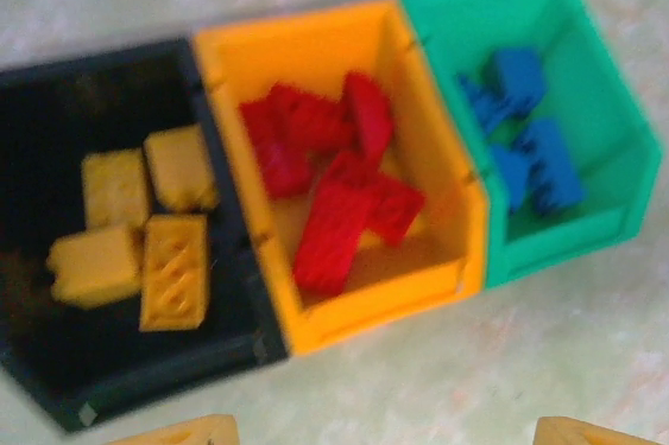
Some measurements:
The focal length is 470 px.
- gripper advance to level with the black bin at (x=119, y=360): 0.138 m
- the black bin at (x=119, y=360) offset left or right of the gripper: Left by 0.156 m
- the green bin at (x=570, y=235) forward offset from the jaw tips along the gripper's pointing direction: 0.200 m
- the orange bin at (x=357, y=318) ahead of fingertips along the gripper's pointing direction: 0.148 m
- the green bin at (x=570, y=235) left-right offset relative to the gripper: Right by 0.116 m
